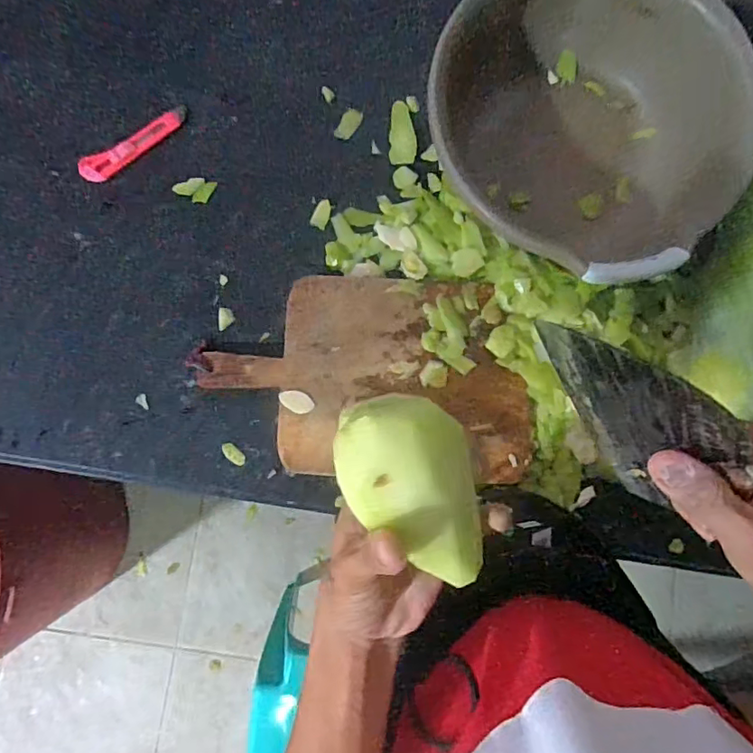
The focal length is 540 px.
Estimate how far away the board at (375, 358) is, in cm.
63.4
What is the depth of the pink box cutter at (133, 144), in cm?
67.2
